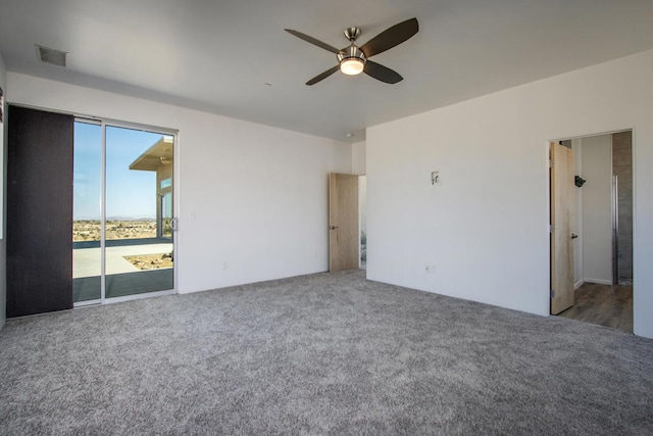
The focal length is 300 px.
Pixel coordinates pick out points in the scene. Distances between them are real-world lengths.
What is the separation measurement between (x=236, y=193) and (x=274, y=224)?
3.11 feet

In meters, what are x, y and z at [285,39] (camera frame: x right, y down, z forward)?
(-0.38, -1.63, 2.75)

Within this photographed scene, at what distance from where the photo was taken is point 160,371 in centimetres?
239

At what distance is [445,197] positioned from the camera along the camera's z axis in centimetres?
457

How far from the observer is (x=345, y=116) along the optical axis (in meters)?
4.99

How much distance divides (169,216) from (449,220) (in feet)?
14.1

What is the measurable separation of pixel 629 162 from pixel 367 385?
5960mm

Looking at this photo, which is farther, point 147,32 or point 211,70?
point 211,70

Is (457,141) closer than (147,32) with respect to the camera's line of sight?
No

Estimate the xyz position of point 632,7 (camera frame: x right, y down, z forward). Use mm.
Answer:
(2334, -1605, 2301)

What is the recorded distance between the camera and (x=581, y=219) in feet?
17.8

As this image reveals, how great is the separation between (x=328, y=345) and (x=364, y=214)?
491 cm

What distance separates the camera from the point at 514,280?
388 cm

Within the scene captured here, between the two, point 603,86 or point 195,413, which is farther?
point 603,86

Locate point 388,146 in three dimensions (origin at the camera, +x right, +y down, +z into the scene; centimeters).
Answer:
(109, -126, 532)

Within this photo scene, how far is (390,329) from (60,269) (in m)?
4.13

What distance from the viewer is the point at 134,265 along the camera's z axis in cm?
475

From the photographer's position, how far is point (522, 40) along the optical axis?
275 centimetres

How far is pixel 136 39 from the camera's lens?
275cm

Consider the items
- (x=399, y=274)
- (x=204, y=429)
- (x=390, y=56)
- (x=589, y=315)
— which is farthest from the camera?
(x=399, y=274)

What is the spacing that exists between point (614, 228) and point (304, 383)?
588 cm

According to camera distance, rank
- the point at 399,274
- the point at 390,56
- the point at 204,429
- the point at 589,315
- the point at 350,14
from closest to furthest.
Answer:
the point at 204,429, the point at 350,14, the point at 390,56, the point at 589,315, the point at 399,274

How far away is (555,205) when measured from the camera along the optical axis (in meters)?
3.66
